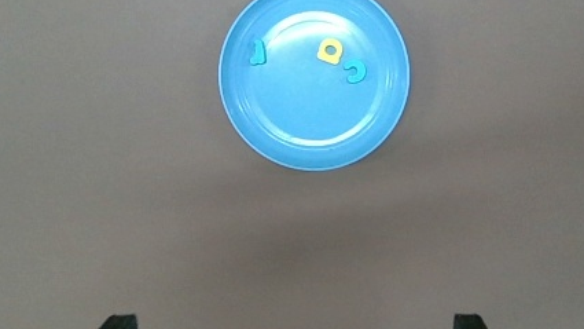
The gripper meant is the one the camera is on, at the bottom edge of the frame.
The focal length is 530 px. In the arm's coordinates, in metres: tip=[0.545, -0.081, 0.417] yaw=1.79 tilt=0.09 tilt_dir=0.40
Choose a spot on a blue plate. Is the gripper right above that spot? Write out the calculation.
Blue plate: at (313, 73)
Spot straight below the gripper: (315, 113)
Offset right in the image ~ -0.001 m
Offset up in the image ~ 0.043 m
Image right, in the arm's axes = (cos(yaw), sin(yaw)) = (cos(1.79), sin(1.79)) = (-0.217, 0.976)
Image up, in the arm's axes = (-sin(yaw), cos(yaw)) = (-0.976, -0.217)
Move = offset right * image right + offset up * image up = -0.001 * (-0.217, 0.976) + 0.043 * (-0.976, -0.217) = (-0.042, -0.010) m
New position = tip + move = (0.545, -0.081) + (-0.042, -0.010) = (0.503, -0.091) m
Distance to move = sqrt((-0.042)**2 + (-0.010)**2) = 0.043 m
Lined up (within 0.02 m)? 0.043 >= 0.02, so no
